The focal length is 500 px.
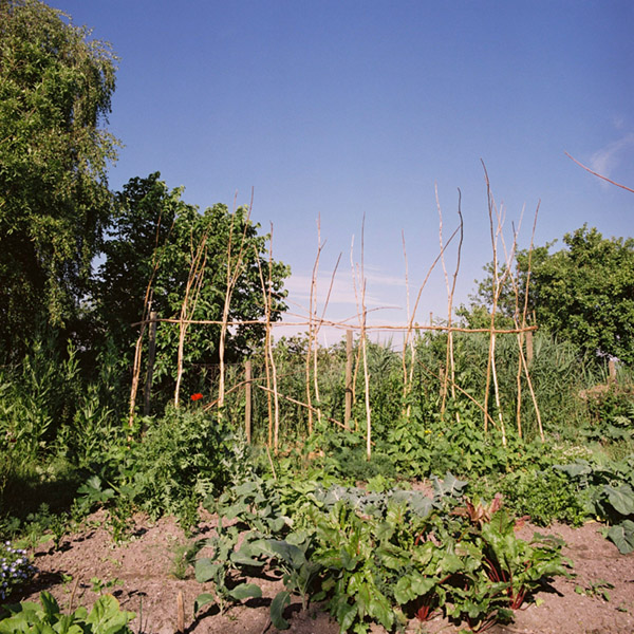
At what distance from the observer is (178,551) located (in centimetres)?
287

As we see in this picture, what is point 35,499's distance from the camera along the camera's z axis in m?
3.97

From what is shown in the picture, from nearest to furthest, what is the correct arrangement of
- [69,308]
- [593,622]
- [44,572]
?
[593,622]
[44,572]
[69,308]

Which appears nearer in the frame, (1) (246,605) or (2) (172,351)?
(1) (246,605)

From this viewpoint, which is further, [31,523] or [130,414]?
[130,414]

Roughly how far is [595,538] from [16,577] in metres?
3.60

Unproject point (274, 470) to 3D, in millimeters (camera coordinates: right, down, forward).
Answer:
(-337, 1211, 3908)

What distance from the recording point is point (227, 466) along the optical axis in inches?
146

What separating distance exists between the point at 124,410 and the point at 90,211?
4446 millimetres

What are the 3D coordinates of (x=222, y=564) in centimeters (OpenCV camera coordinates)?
(-48, 126, 253)

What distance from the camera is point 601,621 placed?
2.41 meters

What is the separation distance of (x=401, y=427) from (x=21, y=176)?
588 centimetres

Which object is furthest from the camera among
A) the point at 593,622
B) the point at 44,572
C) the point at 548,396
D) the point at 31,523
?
the point at 548,396

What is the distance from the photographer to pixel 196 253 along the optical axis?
808 cm

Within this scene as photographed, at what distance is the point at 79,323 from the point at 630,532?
8.79 metres

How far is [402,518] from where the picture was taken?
2529 millimetres

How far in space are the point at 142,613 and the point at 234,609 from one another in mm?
437

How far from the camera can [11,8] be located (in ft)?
30.7

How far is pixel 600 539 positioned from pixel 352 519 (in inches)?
76.2

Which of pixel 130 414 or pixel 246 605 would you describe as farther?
pixel 130 414

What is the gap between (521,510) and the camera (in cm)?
372

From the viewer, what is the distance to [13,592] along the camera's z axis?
2.64 m

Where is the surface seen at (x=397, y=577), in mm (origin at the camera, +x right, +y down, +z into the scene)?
(389, 1254, 2389)
